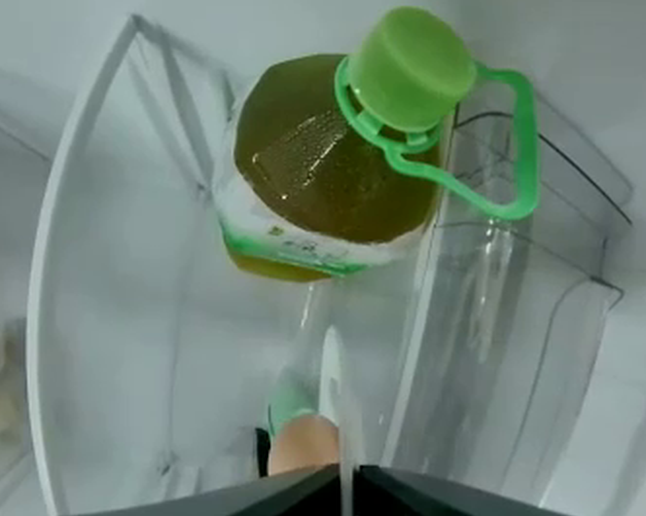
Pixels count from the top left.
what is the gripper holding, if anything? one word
unsure
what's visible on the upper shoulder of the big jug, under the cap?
small droplets or bubbles
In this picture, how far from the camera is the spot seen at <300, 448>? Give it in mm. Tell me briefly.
That's 125 millimetres.
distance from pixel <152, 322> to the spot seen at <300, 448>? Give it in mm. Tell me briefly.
Roughly 325 millimetres.
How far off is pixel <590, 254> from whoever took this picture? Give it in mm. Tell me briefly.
It's about 151 millimetres away.
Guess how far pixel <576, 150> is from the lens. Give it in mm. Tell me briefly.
129 millimetres.
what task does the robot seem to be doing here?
It seems to be handling items in or around a clear plastic bin, but the exact task isn't clear.
